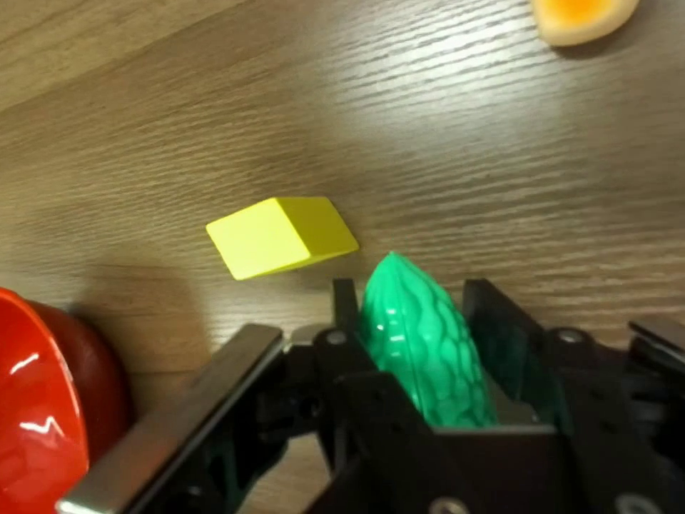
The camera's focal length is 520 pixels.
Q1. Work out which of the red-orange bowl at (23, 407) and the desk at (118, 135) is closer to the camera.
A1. The desk.

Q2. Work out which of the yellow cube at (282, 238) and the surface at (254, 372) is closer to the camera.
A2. The surface at (254, 372).

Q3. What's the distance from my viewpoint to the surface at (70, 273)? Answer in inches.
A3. 13.5 in.

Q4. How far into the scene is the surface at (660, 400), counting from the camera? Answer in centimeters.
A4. 11.7 cm.

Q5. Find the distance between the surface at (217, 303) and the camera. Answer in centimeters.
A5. 27.7 cm.

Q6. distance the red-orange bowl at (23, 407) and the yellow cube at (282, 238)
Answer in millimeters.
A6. 278 mm.

